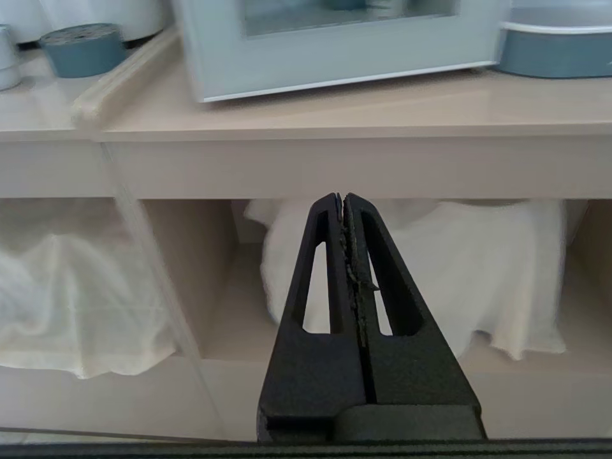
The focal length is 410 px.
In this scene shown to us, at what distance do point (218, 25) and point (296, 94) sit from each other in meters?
0.122

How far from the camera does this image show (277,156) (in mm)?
481

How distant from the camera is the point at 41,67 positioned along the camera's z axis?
67.6 centimetres

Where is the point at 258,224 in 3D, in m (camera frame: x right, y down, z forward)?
(-0.115, -0.013, 1.005)

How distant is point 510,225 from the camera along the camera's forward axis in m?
0.637

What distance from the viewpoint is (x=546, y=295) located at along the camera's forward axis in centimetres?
73.3

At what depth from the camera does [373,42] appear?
0.480 metres

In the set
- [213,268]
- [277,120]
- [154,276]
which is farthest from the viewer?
[213,268]

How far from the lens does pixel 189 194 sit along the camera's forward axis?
535 mm

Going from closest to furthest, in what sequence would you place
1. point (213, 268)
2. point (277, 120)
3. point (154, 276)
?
point (277, 120), point (154, 276), point (213, 268)

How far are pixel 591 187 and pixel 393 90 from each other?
0.851ft

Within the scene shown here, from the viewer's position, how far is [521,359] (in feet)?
2.473

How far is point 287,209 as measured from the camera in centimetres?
66.4

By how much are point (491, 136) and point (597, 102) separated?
0.433 ft

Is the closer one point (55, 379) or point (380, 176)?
point (380, 176)

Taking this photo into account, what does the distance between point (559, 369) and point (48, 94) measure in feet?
3.097

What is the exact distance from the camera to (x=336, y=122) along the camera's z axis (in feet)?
1.501

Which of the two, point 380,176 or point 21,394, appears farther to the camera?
point 21,394

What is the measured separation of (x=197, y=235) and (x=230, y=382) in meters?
0.312

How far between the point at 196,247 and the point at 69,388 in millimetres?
477

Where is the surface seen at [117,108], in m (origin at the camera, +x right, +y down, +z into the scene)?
(-0.232, -0.149, 0.509)

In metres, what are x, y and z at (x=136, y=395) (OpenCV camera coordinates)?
(-0.372, 0.365, 0.907)

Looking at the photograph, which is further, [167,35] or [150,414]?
[150,414]
